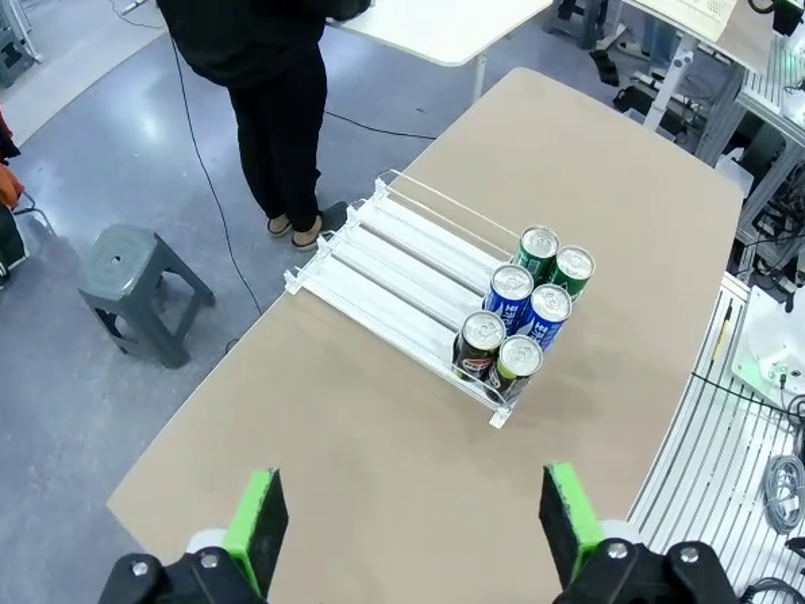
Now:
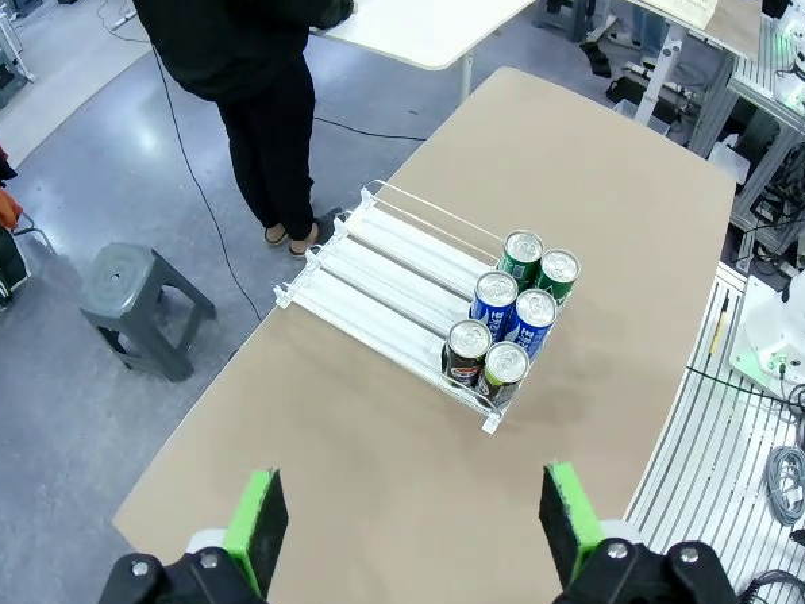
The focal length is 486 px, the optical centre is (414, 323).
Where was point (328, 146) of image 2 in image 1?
[336, 140]
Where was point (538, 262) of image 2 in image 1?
[553, 258]
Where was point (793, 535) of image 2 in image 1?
[788, 543]
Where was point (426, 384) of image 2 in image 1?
[435, 376]
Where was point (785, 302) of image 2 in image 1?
[788, 312]
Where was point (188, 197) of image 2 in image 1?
[192, 185]
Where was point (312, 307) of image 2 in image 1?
[323, 293]
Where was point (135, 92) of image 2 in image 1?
[143, 77]
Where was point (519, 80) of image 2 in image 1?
[533, 81]
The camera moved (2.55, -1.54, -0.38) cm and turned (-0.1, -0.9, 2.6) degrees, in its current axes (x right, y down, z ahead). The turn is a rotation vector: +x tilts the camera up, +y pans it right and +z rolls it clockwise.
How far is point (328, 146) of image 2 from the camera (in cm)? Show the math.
Match in image 1: (336, 140)
Lens distortion: too large to triangulate
Estimated depth ≈ 212.6 cm
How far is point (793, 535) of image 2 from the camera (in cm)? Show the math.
Match in image 1: (788, 543)
Lens distortion: too large to triangulate
Estimated depth ≈ 61.2 cm
